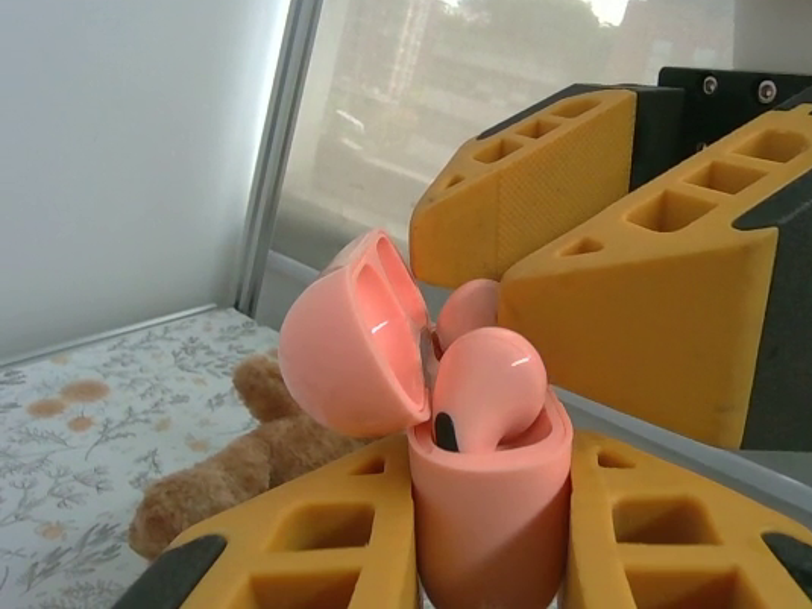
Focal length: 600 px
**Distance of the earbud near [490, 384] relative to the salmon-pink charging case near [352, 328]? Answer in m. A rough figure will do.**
0.02 m

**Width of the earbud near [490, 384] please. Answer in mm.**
14 mm

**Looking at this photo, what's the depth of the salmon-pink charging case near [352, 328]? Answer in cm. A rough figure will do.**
7 cm

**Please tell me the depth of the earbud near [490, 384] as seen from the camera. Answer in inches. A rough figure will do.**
3 in

